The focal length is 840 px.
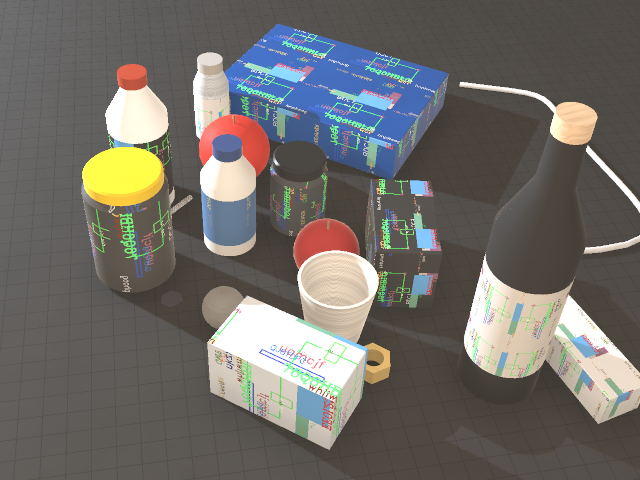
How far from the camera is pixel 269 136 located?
1069 millimetres

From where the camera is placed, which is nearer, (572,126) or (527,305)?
(572,126)

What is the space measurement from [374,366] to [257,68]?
0.475m

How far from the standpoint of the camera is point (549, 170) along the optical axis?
2.078 feet

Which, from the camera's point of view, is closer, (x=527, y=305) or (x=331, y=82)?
(x=527, y=305)

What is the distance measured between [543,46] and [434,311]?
591mm

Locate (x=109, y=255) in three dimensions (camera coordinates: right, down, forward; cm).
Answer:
(-20.7, 1.5, 82.9)

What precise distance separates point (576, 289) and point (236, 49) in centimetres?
60.9

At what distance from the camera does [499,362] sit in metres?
0.750

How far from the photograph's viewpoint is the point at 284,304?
0.867 meters

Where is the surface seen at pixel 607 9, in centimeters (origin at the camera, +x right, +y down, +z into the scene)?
(46.9, -37.6, 137.6)

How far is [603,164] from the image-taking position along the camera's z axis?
1058 mm

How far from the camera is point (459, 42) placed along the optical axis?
127.4 centimetres

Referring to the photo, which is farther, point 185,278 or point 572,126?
point 185,278

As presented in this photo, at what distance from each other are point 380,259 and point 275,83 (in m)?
0.349

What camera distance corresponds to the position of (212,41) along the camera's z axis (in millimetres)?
1241

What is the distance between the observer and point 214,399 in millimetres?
777

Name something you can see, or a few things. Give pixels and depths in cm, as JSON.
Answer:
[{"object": "bottle", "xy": [228, 198], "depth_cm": 85.9}]
